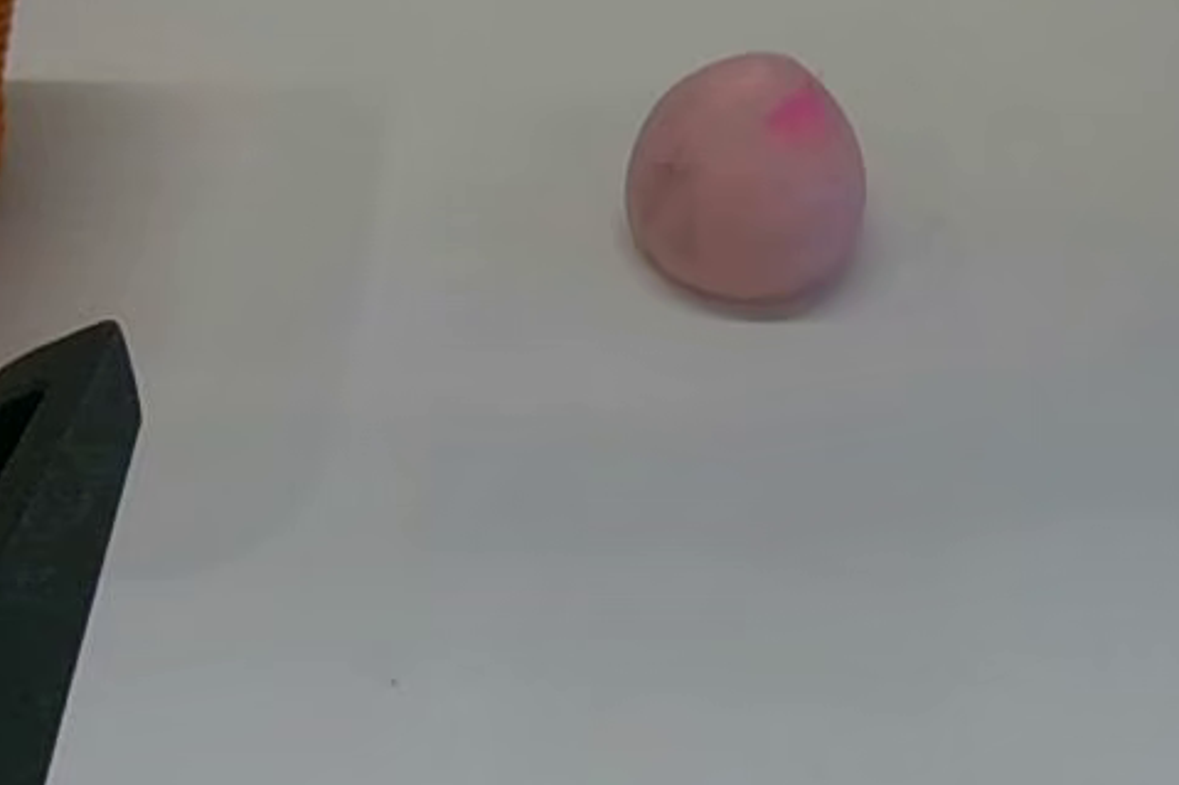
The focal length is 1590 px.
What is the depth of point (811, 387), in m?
0.37
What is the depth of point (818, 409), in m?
0.36
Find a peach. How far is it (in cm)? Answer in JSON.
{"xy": [747, 178], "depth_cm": 37.3}
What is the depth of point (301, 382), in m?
0.37
